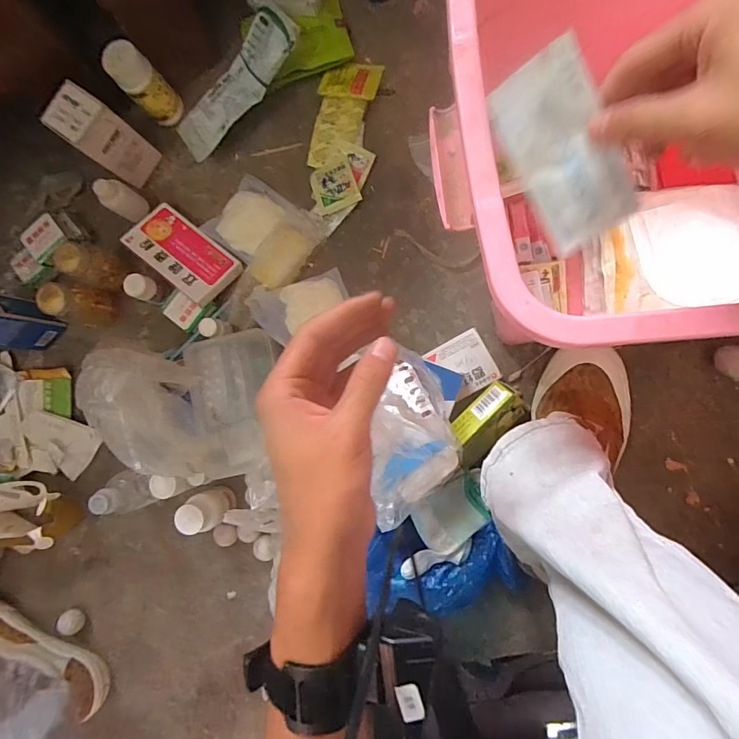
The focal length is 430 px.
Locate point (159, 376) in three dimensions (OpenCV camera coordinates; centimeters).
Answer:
(-23.0, 0.8, 47.6)

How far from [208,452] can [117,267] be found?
11.36 inches

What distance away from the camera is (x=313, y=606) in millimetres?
226

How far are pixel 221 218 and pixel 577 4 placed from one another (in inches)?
17.96

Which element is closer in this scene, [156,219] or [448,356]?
[448,356]

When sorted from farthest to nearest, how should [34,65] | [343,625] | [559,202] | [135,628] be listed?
[135,628], [34,65], [559,202], [343,625]

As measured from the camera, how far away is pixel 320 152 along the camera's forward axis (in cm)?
57.9

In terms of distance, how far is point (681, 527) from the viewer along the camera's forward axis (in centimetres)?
50.8

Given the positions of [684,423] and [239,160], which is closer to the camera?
[684,423]

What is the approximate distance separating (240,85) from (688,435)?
71.8 cm

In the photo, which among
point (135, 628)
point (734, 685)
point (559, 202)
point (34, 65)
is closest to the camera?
point (734, 685)

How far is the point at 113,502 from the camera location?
1.694ft

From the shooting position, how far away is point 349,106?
57.0 cm

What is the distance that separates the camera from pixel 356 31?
1.931 feet

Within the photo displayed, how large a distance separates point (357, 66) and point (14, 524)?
794 mm

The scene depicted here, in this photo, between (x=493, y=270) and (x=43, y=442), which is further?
(x=43, y=442)

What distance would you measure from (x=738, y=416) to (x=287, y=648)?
1.817ft

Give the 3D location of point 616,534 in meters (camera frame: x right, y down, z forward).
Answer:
(0.157, 0.105, 0.275)

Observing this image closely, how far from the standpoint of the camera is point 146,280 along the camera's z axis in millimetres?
562

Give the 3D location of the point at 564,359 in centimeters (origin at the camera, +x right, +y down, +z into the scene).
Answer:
(22.7, -1.2, 50.7)

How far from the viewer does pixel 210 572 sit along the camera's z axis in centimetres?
59.4

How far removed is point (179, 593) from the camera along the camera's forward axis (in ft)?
1.953

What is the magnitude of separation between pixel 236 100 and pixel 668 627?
678mm
